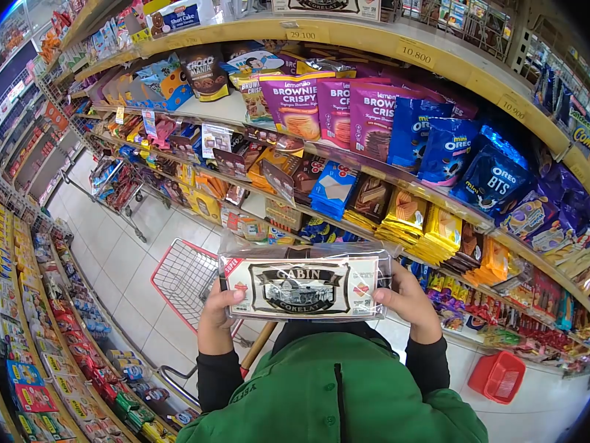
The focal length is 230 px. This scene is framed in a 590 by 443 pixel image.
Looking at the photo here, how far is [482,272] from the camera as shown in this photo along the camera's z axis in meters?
0.41

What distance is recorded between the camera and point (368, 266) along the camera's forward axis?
0.815 feet

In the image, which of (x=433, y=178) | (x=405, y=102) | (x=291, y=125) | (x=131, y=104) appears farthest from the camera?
(x=131, y=104)

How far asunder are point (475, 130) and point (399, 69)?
0.601 feet

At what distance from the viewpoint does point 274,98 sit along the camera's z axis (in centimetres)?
36.2

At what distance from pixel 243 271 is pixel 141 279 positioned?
1397 millimetres

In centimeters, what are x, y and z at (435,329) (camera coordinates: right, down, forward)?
(19.4, 14.7, 24.2)

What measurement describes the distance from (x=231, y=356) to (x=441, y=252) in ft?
1.60

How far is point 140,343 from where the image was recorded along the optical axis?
1.00m

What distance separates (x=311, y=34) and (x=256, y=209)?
760 millimetres

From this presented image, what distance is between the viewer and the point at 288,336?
429 millimetres

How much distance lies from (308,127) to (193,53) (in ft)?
1.28

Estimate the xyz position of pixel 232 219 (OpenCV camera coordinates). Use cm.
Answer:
(-31.7, -1.0, 112.1)

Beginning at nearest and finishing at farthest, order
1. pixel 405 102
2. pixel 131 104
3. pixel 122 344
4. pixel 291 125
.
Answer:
pixel 405 102 < pixel 291 125 < pixel 131 104 < pixel 122 344

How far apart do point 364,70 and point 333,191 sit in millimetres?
291

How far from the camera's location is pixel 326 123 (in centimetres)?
40.3

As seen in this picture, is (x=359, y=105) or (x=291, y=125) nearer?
(x=359, y=105)

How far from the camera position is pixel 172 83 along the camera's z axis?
0.50m

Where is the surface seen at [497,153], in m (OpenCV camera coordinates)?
(0.317, -0.107, 0.235)

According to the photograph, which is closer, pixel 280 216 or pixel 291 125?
pixel 291 125

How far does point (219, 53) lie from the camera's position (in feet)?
1.43

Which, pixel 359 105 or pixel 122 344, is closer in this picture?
pixel 359 105

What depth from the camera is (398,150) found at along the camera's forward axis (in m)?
0.36
